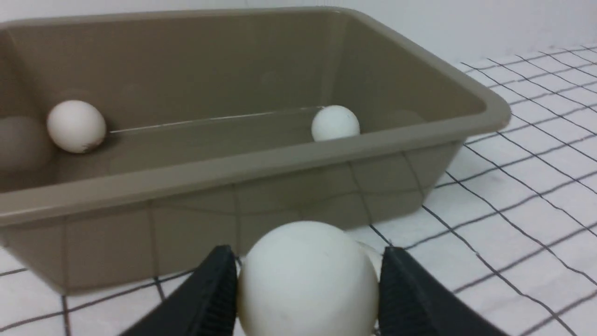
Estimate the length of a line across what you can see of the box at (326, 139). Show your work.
Actual span ≈ 29.2 cm
Edge pixels: (53, 156), (495, 130)
Span in pixels = sqrt((495 - 53)^2 + (156 - 130)^2) = 443 px
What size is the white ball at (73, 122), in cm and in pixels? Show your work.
Actual span ≈ 3.7 cm
Edge pixels: (60, 103), (91, 149)
Span in pixels = sqrt((91 - 60)^2 + (149 - 103)^2) = 55 px
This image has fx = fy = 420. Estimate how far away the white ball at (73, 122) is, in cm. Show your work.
Distance = focal length * actual span / span in pixels = 420 * 3.7 / 55 = 28.3 cm
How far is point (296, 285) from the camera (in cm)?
10.6
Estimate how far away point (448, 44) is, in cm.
48.8
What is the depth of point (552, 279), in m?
0.272
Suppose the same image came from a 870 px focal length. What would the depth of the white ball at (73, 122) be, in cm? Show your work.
Distance = focal length * actual span / span in pixels = 870 * 3.7 / 55 = 58.5 cm
